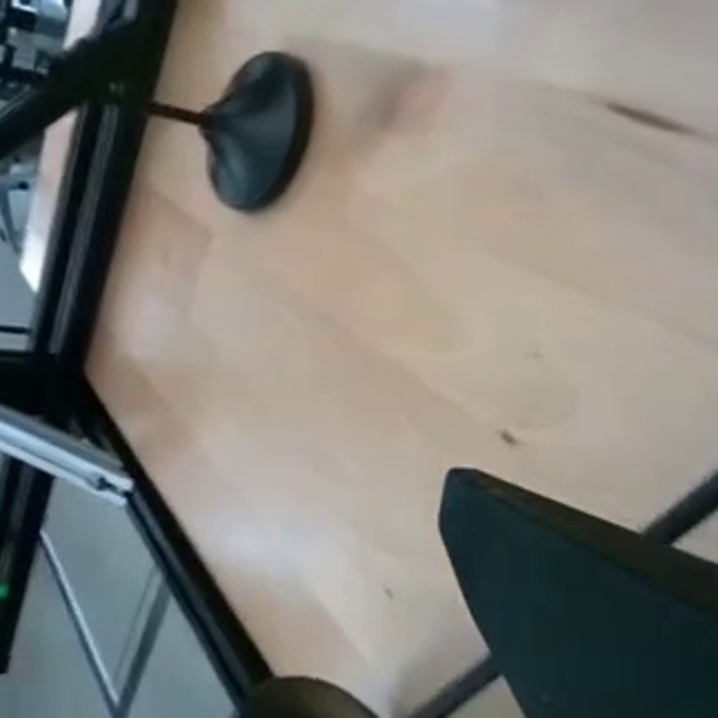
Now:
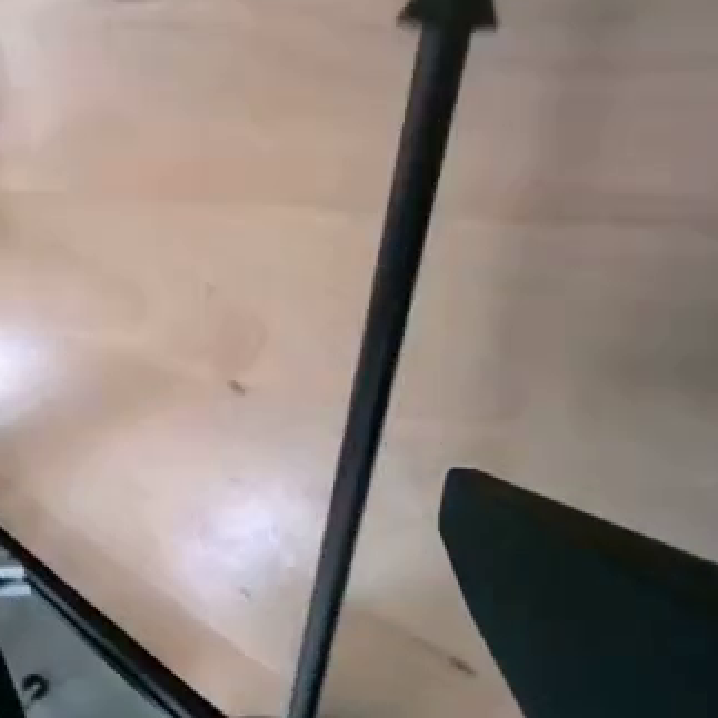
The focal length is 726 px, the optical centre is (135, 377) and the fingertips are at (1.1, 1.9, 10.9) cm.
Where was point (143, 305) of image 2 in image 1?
[452, 337]
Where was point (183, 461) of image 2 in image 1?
[399, 470]
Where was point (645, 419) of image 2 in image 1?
out of view
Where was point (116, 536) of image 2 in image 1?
[270, 499]
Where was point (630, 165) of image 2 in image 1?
out of view
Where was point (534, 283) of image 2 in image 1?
out of view
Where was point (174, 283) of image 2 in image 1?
[500, 334]
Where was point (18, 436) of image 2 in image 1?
[213, 377]
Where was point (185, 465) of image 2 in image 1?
[399, 474]
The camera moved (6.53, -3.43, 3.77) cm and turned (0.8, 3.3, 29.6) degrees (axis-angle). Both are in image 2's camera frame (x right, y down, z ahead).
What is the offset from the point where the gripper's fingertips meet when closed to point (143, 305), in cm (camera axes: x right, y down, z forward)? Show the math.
In image 1: (452, 337)
Lens distortion: small
With the camera's turn undone = (452, 337) rotated by (-0.8, -3.3, -29.6) degrees = (348, 210)
Disparity in x = 348 - 143 = 205 px
Pixels from centre = 348 - 135 = 213 px
Depth = (focal length * move right - pixels from centre * move ahead) / disparity = (726 * 6.53 - 213 * 3.77) / 205 = (4740.78 - 803.01) / 205 = 3937.77 / 205 = 19.2 cm
Right of the camera = (x - centre x) * depth / focal length = (143 - 135) * 19.2 / 726 = 0.2 cm
Down from the camera = (y - centre y) * depth / focal length = (305 - 377) * 19.2 / 726 = -1.9 cm
Offset = (right, down, depth) - fingertips = (0.2, -1.9, 19.2) - (1.1, 1.9, 10.9) = (-0.9, -3.8, 8.3) cm
Would closing now pinch that exact spot? no
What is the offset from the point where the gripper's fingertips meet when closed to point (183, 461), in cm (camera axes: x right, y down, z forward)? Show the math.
In image 1: (399, 470)
Lens distortion: small
With the camera's turn undone = (399, 470) rotated by (-0.8, -3.3, -29.6) degrees = (368, 348)
Disparity in x = 368 - 183 = 185 px
Pixels from centre = 368 - 135 = 233 px
Depth = (focal length * move right - pixels from centre * move ahead) / disparity = (726 * 6.53 - 233 * 3.77) / 185 = (4740.78 - 878.41) / 185 = 3862.37 / 185 = 20.9 cm
Right of the camera = (x - centre x) * depth / focal length = (183 - 135) * 20.9 / 726 = 1.4 cm
Down from the camera = (y - centre y) * depth / focal length = (461 - 377) * 20.9 / 726 = 2.4 cm
Offset = (right, down, depth) - fingertips = (1.4, 2.4, 20.9) - (1.1, 1.9, 10.9) = (0.3, 0.5, 10.0) cm
Would closing now pinch that exact spot? no
